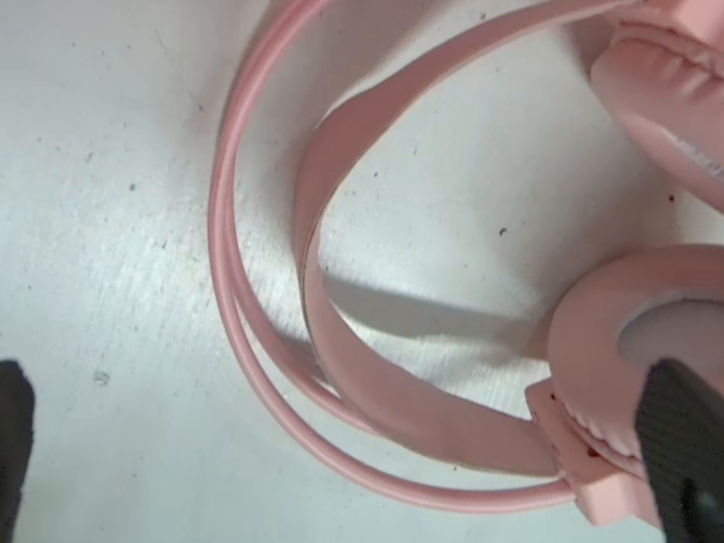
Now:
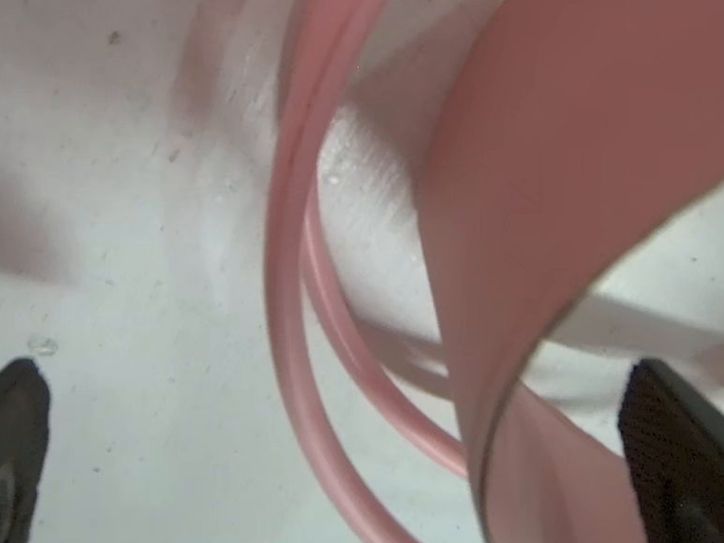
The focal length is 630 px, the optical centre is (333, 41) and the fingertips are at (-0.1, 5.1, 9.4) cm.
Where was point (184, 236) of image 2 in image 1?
[174, 292]
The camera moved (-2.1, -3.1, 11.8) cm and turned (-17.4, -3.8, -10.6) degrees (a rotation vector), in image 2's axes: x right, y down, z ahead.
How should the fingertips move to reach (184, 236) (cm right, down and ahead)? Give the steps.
Match in image 1: (174, 292)
Lens distortion: small, but non-square pixels can throw off triangulation
Estimated depth ≈ 11.3 cm
Right of the camera ≈ -2.7 cm
Down from the camera ≈ 3.3 cm
From the fingertips = (right, down, depth) − fingertips = (-2.7, 3.3, 11.3) − (-0.1, 5.1, 9.4) = (-2.6, -1.8, 1.9) cm
Between the fingers? no
